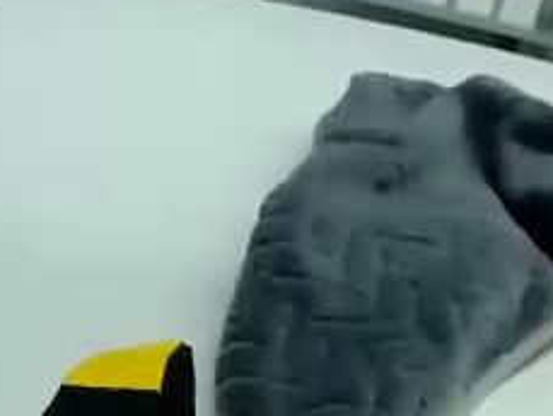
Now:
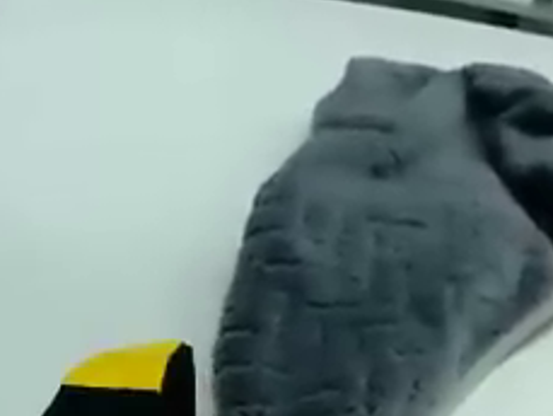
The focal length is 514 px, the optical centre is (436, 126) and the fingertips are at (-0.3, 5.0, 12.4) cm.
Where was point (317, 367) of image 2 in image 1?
[324, 381]
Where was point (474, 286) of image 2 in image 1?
[481, 305]
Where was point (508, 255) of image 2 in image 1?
[514, 275]
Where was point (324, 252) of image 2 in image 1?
[332, 266]
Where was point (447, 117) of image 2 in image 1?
[449, 133]
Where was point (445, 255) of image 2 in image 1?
[453, 273]
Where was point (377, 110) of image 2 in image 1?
[382, 124]
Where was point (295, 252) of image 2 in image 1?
[302, 265]
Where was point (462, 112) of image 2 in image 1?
[463, 129]
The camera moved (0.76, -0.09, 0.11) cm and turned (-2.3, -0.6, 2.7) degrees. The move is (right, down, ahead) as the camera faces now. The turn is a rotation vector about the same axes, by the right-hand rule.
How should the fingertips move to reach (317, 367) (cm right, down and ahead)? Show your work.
Same point in image 1: (324, 381)
Lens distortion: too large to triangulate
Estimated depth ≈ 12.3 cm
Right of the camera ≈ -3.1 cm
Down from the camera ≈ 6.4 cm
From the fingertips = (right, down, depth) − fingertips = (-3.1, 6.4, 12.3) − (-0.3, 5.0, 12.4) = (-2.8, 1.4, -0.1) cm
Between the fingers? maybe
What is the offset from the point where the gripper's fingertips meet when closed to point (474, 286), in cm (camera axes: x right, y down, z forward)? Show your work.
Same point in image 1: (481, 305)
Lens distortion: small
With the camera's turn undone = (481, 305) rotated by (2.3, 0.6, -2.7) degrees = (494, 280)
Parallax in x = 494 − 474 = 20 px
Pixels from centre = 494 − 436 = 58 px
Depth = (focal length × move right − pixels from centre × move ahead) / parallax = (514 × 0.76 − 58 × 0.11) / 20 = (390.64 − 6.38) / 20 = 384.26 / 20 = 19.2 cm
Right of the camera ≈ 1.5 cm
Down from the camera ≈ 6.2 cm
From the fingertips = (right, down, depth) − fingertips = (1.5, 6.2, 19.2) − (-0.3, 5.0, 12.4) = (1.8, 1.2, 6.8) cm
Between the fingers? no
